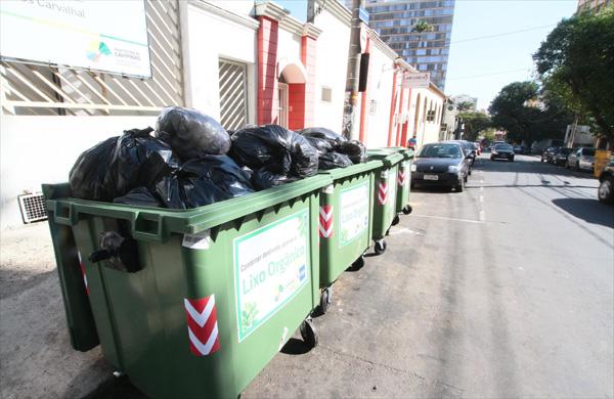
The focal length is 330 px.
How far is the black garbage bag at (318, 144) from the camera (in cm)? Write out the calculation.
Opposite edges: (305, 136), (334, 151)
Real size: about 33.7 cm
Apparent size = sqrt((334 - 305)^2 + (151 - 136)^2) = 33 px
Distance = focal length * real size / apparent size = 330 * 33.7 / 33 = 337.0 cm
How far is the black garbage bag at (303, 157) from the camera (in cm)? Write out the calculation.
Opposite edges: (300, 134), (300, 178)
Real size: about 35.0 cm
Apparent size = 178 - 134 = 44 px
Distance = focal length * real size / apparent size = 330 * 35.0 / 44 = 262.5 cm
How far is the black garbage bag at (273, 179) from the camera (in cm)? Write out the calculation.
Opposite edges: (255, 189), (296, 178)
Real size: about 29.3 cm
Apparent size = sqrt((296 - 255)^2 + (189 - 178)^2) = 42 px
Distance = focal length * real size / apparent size = 330 * 29.3 / 42 = 230.2 cm
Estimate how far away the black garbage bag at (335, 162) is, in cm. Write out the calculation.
Opposite edges: (318, 167), (352, 162)
Real size: about 33.5 cm
Apparent size = sqrt((352 - 318)^2 + (167 - 162)^2) = 34 px
Distance = focal length * real size / apparent size = 330 * 33.5 / 34 = 325.1 cm
